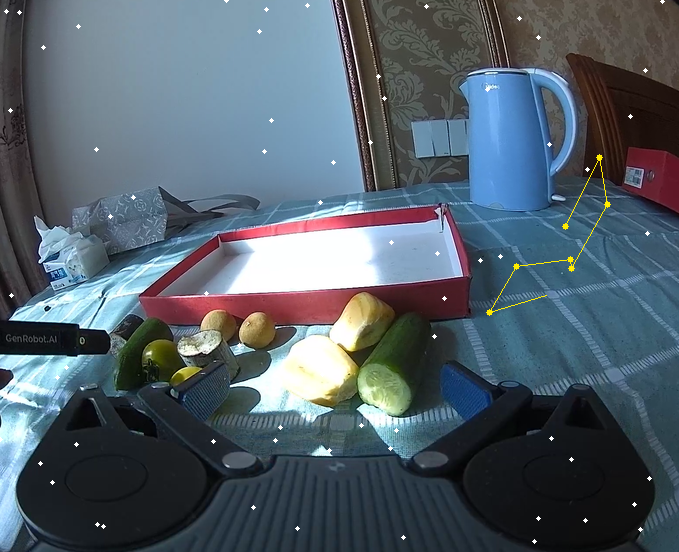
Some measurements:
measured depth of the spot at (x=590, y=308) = 21 centimetres.
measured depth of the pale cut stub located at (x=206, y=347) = 21 centimetres.
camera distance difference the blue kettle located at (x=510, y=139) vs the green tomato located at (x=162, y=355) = 22 centimetres.
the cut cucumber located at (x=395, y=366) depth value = 16 centimetres.
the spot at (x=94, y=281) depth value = 49 centimetres.
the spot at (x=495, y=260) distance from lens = 31 centimetres.
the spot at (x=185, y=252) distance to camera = 53 centimetres.
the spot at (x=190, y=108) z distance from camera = 76 centimetres.
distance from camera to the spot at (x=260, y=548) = 3 centimetres.
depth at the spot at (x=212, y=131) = 78 centimetres.
